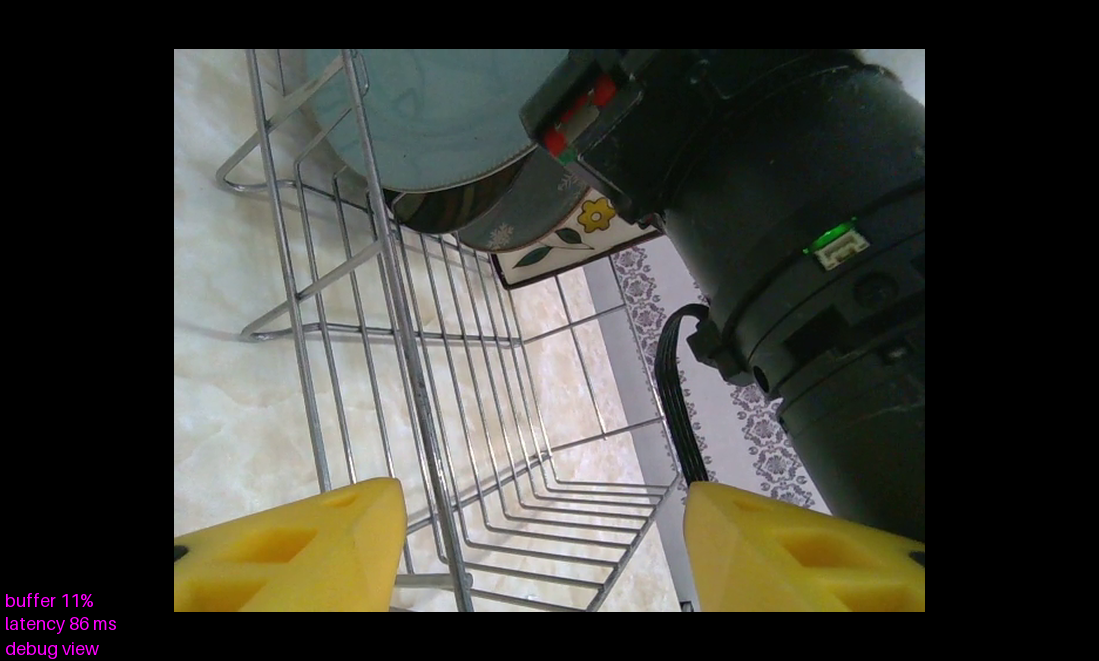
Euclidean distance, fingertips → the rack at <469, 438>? Roughly 27.0 centimetres.
